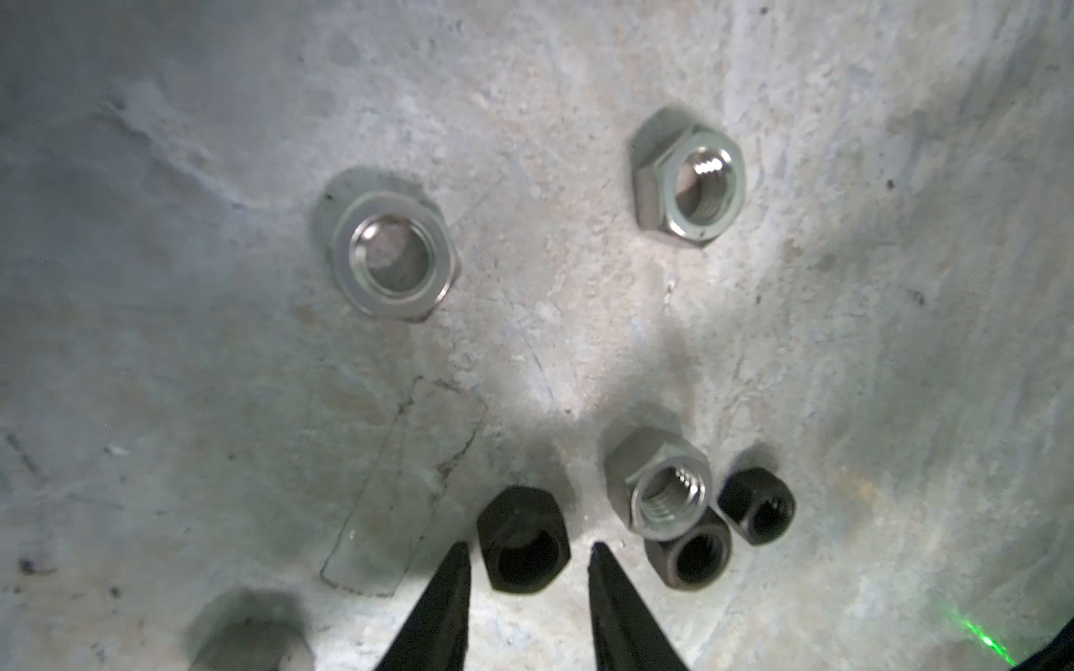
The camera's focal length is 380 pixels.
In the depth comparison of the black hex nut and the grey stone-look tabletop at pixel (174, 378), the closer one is the grey stone-look tabletop.
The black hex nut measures 2.0 cm across.
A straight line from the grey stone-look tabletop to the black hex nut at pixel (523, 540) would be 8.2 cm long.
